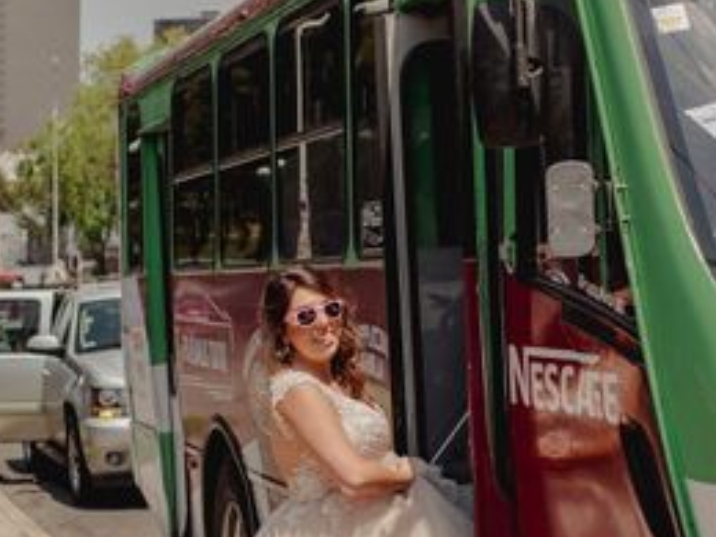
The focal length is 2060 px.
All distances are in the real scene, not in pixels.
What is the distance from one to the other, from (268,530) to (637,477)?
5.41 ft

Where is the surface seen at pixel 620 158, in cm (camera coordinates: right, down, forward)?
(59, -25, 468)

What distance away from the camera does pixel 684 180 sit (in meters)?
4.55

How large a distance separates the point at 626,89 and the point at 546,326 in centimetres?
82

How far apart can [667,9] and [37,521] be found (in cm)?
1194

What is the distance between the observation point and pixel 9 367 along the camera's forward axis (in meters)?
18.9

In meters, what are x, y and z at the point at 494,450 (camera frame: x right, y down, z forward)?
(0.38, 0.51, 5.76)

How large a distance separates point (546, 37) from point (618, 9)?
0.27 m

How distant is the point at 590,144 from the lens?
490cm

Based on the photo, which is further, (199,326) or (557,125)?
(199,326)

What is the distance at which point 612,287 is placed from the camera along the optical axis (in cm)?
481

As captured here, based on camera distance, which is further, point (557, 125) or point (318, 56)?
point (318, 56)

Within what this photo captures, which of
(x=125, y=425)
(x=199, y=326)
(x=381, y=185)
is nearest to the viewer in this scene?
(x=381, y=185)

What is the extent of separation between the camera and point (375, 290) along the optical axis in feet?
23.8

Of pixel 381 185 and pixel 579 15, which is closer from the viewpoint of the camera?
pixel 579 15

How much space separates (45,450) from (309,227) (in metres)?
12.4

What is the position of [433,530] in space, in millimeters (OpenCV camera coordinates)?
(219, 756, 5913)

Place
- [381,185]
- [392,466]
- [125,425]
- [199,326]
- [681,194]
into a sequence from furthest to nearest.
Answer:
[125,425] → [199,326] → [381,185] → [392,466] → [681,194]

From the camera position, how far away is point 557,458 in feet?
17.2

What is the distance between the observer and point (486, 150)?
590cm

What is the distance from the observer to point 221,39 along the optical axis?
32.1ft

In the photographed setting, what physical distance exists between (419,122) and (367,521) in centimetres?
156

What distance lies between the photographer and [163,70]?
11.2 metres
